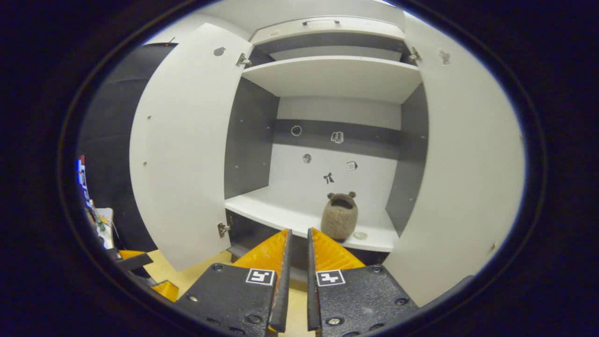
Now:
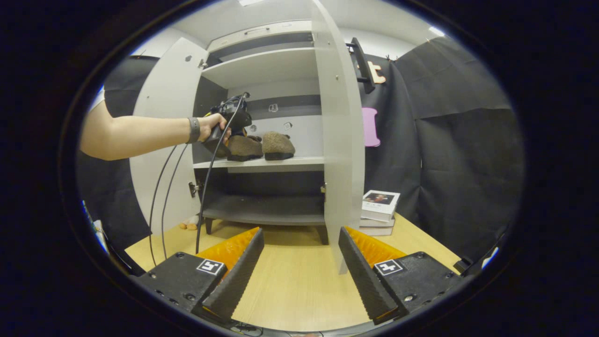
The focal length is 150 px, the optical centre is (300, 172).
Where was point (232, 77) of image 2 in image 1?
[286, 83]
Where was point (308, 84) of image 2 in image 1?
[387, 112]
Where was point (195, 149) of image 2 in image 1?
[227, 182]
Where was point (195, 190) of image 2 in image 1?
[225, 230]
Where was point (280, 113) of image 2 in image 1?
[344, 146]
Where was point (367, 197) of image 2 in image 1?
hidden
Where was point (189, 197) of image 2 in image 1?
[217, 235]
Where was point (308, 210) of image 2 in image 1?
hidden
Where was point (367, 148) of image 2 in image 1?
hidden
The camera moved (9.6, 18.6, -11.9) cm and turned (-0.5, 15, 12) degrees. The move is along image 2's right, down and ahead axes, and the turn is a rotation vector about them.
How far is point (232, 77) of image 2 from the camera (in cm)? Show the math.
In image 1: (286, 83)
Lens distortion: too large to triangulate
Depth ~ 50.3 cm
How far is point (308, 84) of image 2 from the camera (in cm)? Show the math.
In image 1: (387, 112)
Lens distortion: too large to triangulate
Depth ~ 60.2 cm
